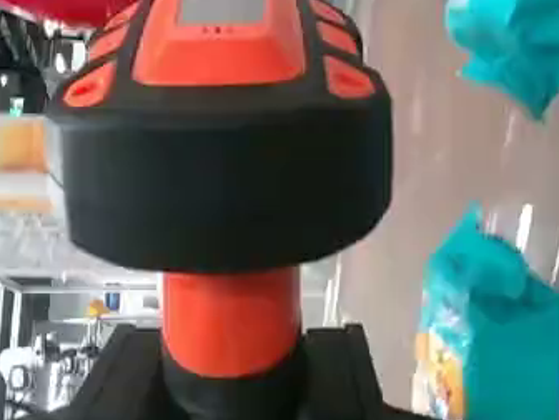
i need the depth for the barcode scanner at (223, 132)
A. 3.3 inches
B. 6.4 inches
A.

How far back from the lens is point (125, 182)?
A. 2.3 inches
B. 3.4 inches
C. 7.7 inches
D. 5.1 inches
B.

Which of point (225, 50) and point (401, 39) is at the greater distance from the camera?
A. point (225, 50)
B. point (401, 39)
B.

